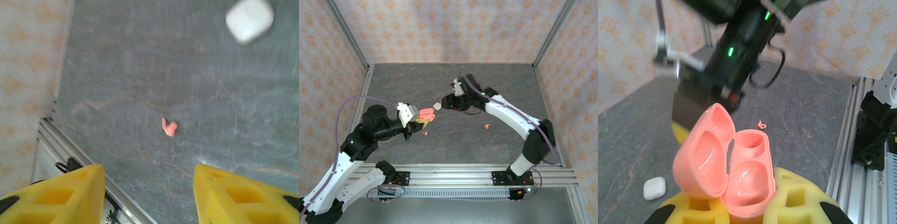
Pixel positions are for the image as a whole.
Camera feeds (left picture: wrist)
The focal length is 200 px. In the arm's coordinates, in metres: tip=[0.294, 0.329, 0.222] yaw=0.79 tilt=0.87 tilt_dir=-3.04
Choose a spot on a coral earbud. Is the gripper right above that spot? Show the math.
Coral earbud: at (170, 127)
Where the gripper would land: (262, 133)
Gap right in the image ≈ -0.124 m
Gap up in the image ≈ 0.000 m
Image right, in the arm's axes = (cos(yaw), sin(yaw)) = (cos(0.79), sin(0.79)) = (0.704, 0.710)
Image up, in the arm's axes = (-sin(yaw), cos(yaw)) = (-0.710, 0.704)
Move = gap right × image right + gap up × image up = -0.124 × (0.704, 0.710) + 0.000 × (-0.710, 0.704) = (-0.087, -0.088) m
Goal = tip + move = (0.294, 0.329) + (-0.087, -0.088) = (0.207, 0.241) m
Length of the move = √((-0.087)² + (-0.088)²) = 0.124 m
Lined up (within 0.02 m)? 0.124 ≥ 0.02, so no
